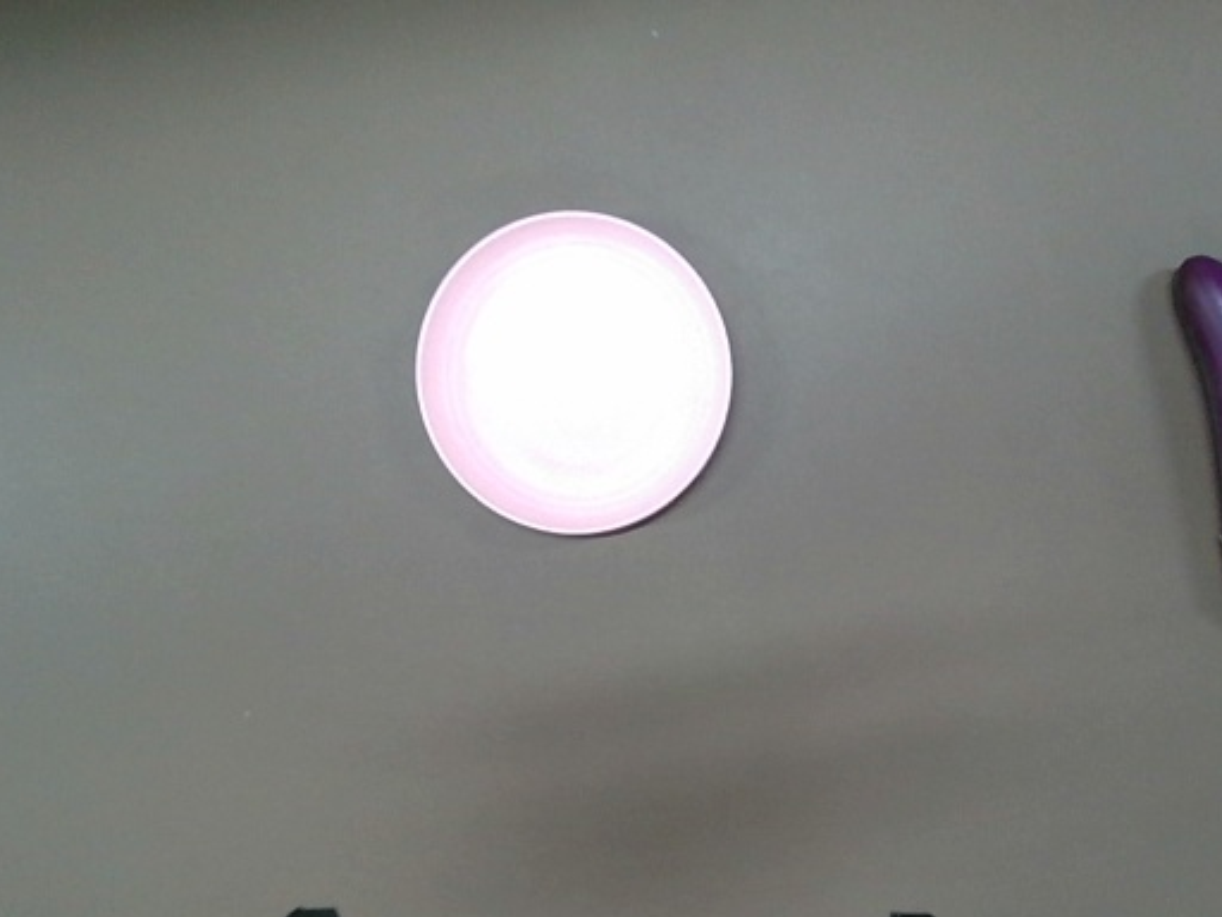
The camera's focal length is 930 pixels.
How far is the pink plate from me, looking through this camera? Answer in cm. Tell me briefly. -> Estimated at 59.0 centimetres.
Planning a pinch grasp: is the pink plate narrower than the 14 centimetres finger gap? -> No.
